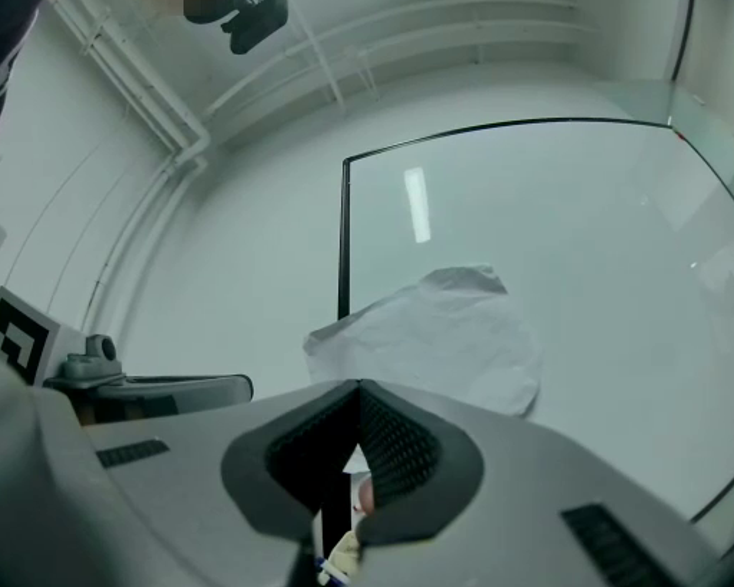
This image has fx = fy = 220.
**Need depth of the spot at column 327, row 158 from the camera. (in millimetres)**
The depth is 1206 mm.

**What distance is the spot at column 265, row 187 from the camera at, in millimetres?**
It's 1304 mm away.

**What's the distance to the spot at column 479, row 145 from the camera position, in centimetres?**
The spot at column 479, row 145 sits about 40.6 cm away.

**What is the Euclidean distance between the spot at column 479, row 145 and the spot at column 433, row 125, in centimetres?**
Approximately 93.0 cm.

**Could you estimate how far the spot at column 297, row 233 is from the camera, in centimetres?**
It's 97.7 cm away.

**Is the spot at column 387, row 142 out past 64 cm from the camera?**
Yep.

